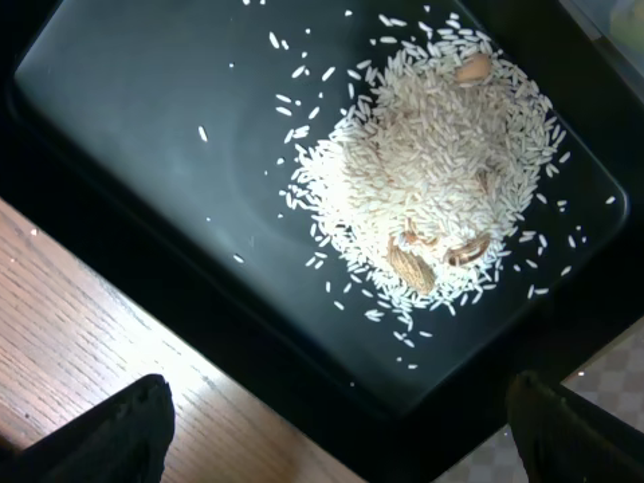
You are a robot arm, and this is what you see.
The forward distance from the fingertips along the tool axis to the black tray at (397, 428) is 9.4 cm.
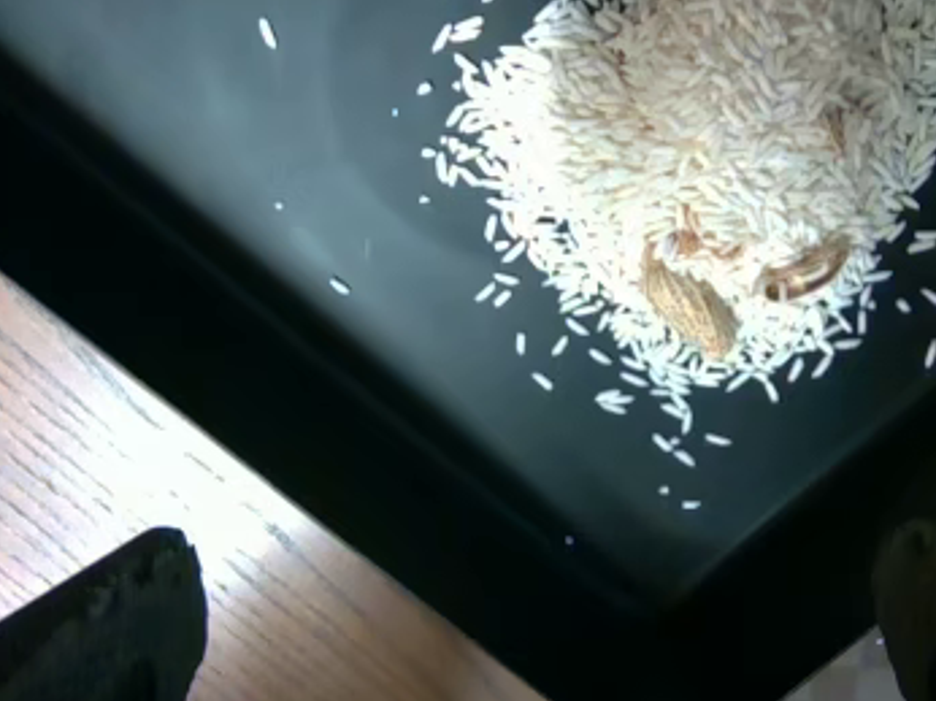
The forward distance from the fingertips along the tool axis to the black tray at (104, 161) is 12.0 cm.
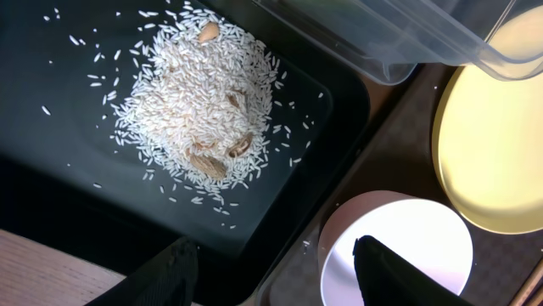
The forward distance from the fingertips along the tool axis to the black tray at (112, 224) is 8.9 cm.
